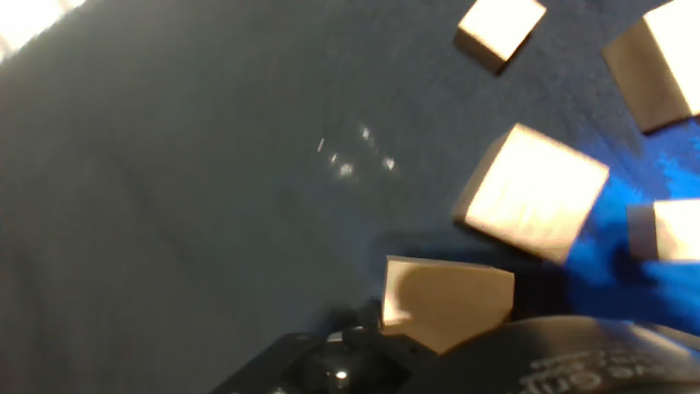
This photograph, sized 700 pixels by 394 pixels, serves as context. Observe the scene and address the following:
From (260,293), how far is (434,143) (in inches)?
5.06

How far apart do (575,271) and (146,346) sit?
0.798 feet

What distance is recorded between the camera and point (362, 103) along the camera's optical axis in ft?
0.91

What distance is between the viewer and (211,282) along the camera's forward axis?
0.920 feet

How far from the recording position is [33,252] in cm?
28.6

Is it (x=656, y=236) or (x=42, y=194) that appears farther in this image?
(x=42, y=194)

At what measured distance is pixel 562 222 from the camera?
22.2 centimetres

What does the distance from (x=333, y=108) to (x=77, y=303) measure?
0.18 m

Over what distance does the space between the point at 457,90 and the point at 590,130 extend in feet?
0.24

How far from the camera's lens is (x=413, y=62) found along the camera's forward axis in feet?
0.90

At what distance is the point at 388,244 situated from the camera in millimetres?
275

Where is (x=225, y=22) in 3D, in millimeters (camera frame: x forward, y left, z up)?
(281, 74, 100)

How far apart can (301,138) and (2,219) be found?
0.592ft

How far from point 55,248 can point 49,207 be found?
24mm

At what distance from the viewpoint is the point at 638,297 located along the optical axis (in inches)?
10.57

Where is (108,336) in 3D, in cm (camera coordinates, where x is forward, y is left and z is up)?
(28.3, 14.1, -7.8)

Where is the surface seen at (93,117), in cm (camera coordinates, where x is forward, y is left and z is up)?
(28.5, 15.1, 4.7)

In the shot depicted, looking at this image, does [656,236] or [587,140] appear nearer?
[656,236]

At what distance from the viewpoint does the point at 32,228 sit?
0.939 ft

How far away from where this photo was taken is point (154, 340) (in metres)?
0.28
